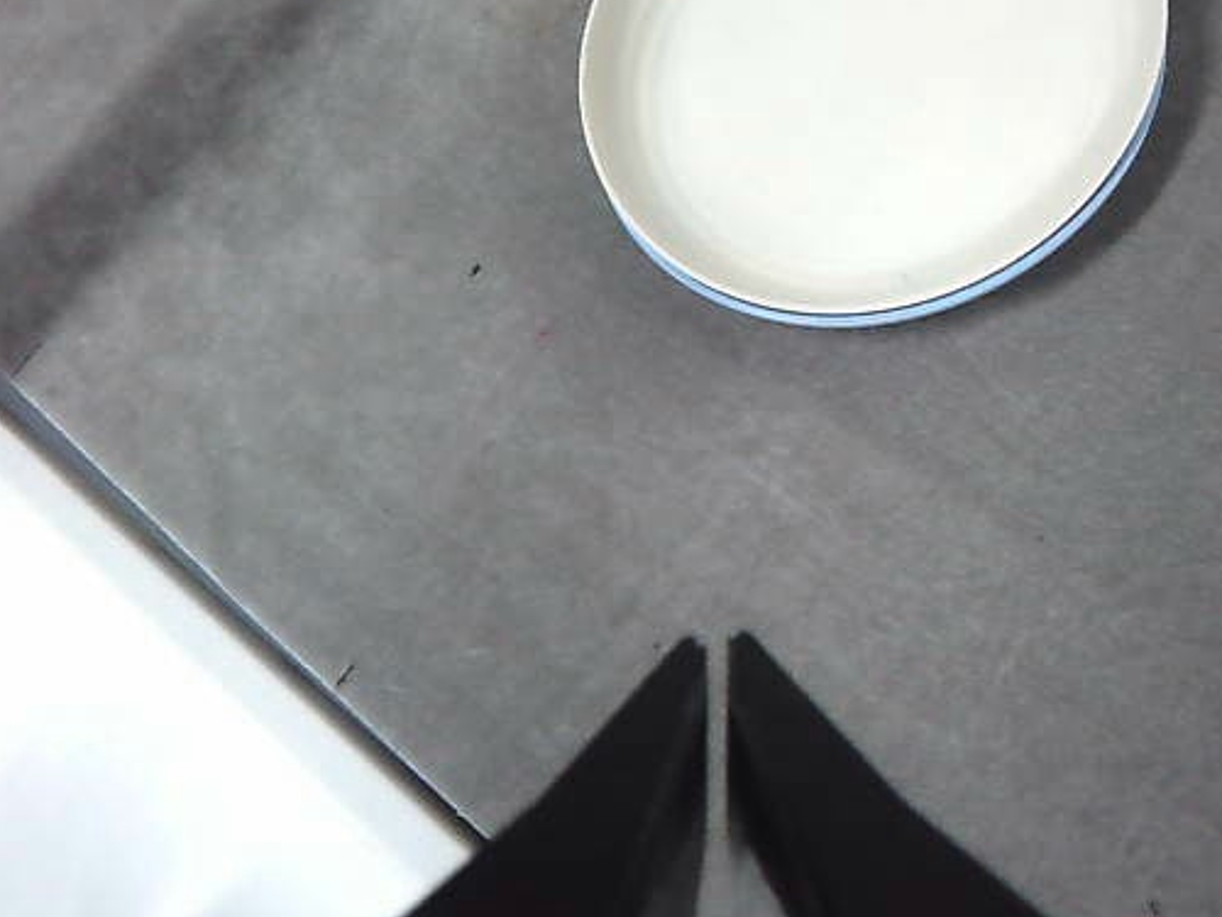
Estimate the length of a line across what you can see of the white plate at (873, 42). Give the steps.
Actual span ~ 19.8 cm
Edge pixels: (580, 74), (1159, 74)
Span in pixels = 1159 - 580 = 579 px
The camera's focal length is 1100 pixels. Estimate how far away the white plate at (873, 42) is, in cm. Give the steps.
Distance from the camera = focal length * actual span / span in pixels = 1100 * 19.8 / 579 = 37.6 cm
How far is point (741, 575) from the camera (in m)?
0.36
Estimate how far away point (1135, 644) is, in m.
0.32
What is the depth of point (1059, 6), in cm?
38.4
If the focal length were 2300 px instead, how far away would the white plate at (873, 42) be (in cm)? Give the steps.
Distance from the camera = focal length * actual span / span in pixels = 2300 * 19.8 / 579 = 78.7 cm
